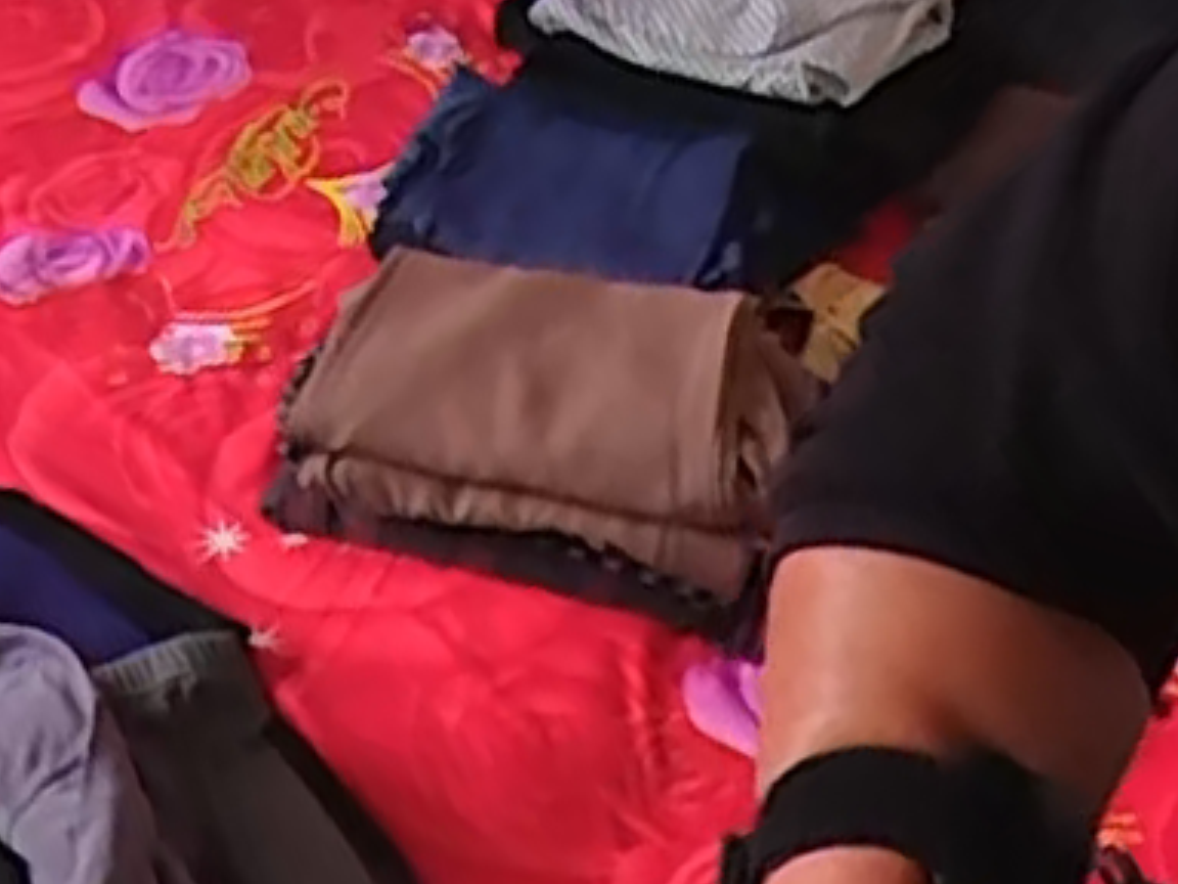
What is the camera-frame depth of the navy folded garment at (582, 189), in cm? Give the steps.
Opposite edges: (394, 163), (731, 203)
True size parallel to the image plane ≈ 23.0 cm
Size in pixels = √((731 − 394)² + (203 − 163)²) = 339 px
Focal length ≈ 1840 px
Distance from the camera = focal length × true size ÷ size in pixels = 1840 × 23.0 ÷ 339 = 124.8 cm
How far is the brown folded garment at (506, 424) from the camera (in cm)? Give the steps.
Opposite edges: (305, 357), (773, 480)
True size parallel to the image plane ≈ 29.0 cm
Size in pixels = √((773 − 305)² + (480 − 357)²) = 484 px
Distance from the camera = focal length × true size ÷ size in pixels = 1840 × 29.0 ÷ 484 = 110.2 cm
